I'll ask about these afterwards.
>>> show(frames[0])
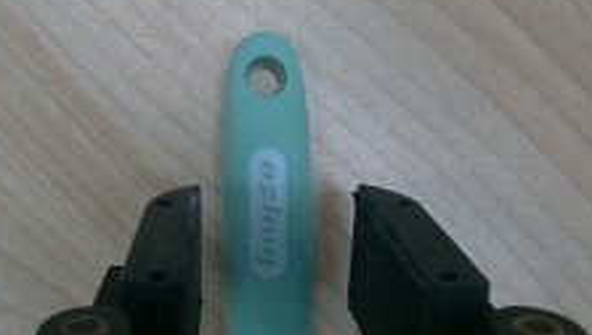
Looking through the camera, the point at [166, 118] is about 116 millimetres away.
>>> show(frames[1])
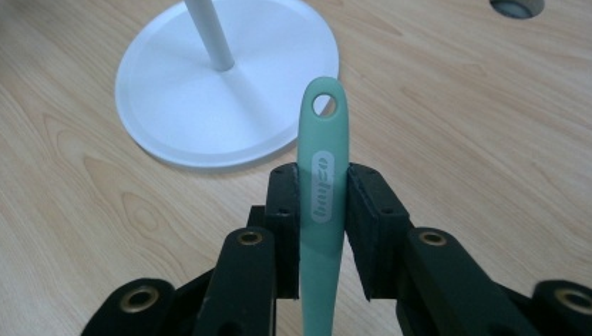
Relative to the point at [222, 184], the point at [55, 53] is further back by 73 millimetres.
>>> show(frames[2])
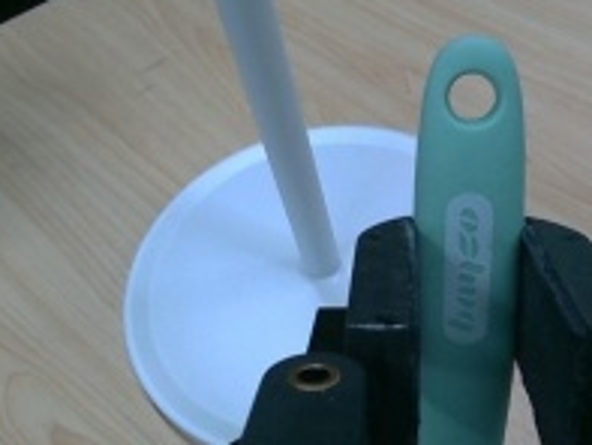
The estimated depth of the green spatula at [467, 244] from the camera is 96 millimetres.
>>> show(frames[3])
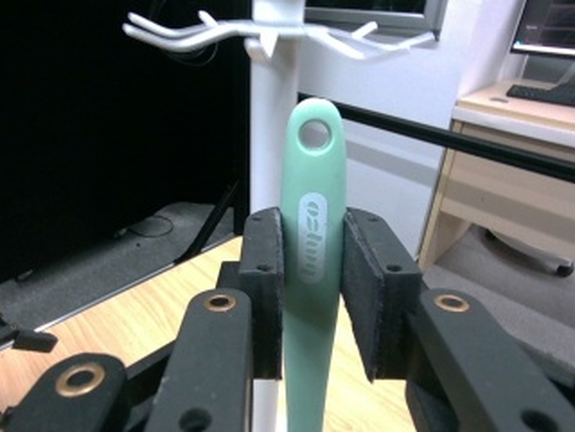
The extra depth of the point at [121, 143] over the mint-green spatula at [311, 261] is 1467 millimetres.
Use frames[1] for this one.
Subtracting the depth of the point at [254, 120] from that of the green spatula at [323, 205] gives -156 millimetres.
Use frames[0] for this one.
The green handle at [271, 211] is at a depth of 114 millimetres.
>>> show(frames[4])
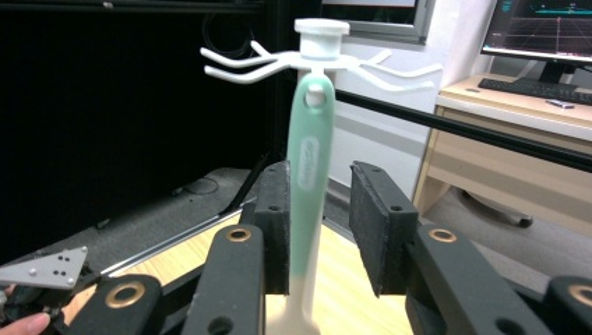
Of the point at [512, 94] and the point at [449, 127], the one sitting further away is the point at [512, 94].
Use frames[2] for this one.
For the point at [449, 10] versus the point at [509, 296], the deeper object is the point at [449, 10].
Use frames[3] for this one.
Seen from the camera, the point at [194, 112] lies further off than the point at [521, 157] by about 870 millimetres.
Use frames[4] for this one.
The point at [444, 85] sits 1323 millimetres from the camera.
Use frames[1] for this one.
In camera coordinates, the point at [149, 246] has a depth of 232 millimetres.
